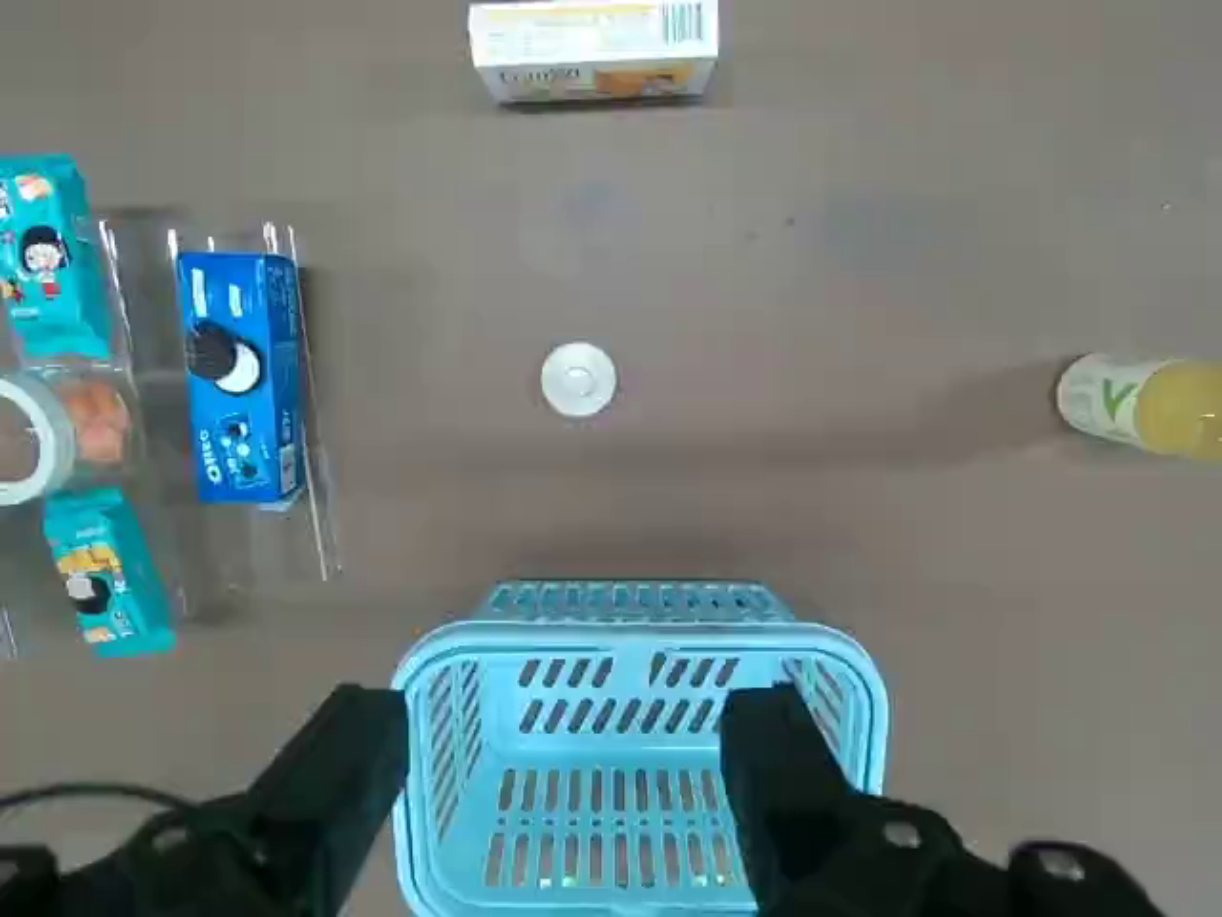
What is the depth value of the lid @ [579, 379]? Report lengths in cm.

59.6 centimeters

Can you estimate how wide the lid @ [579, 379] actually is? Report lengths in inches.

2.4 inches

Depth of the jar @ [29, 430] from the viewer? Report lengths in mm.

430 millimeters

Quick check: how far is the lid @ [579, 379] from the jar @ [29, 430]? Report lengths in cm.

35.9 centimeters

